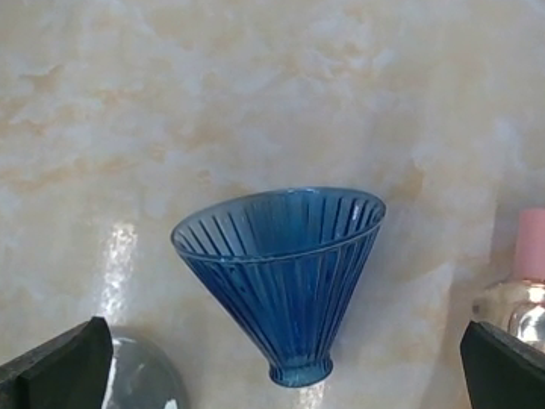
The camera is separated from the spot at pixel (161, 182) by 0.328 m.
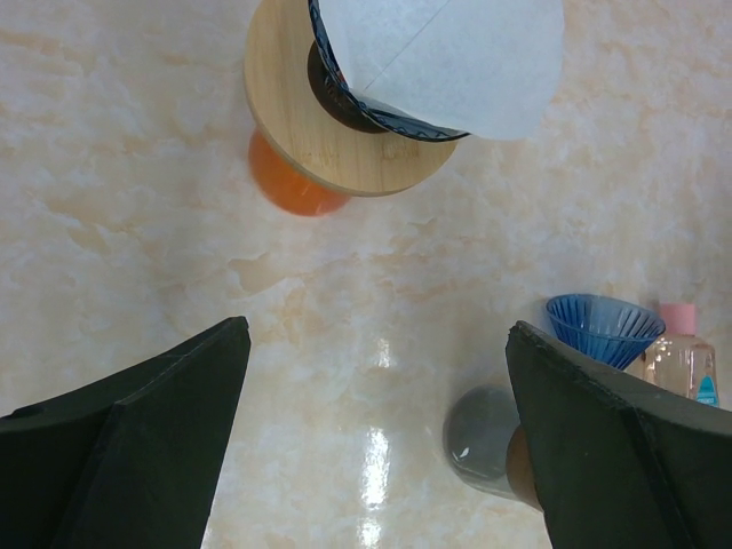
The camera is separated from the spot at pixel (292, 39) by 0.213 m.
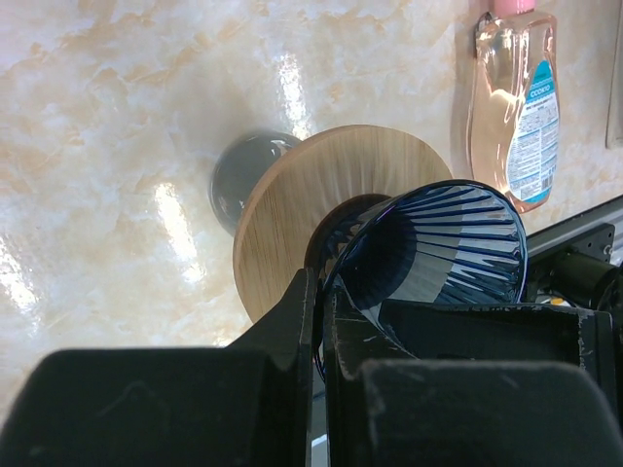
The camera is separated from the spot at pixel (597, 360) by 0.123 m.
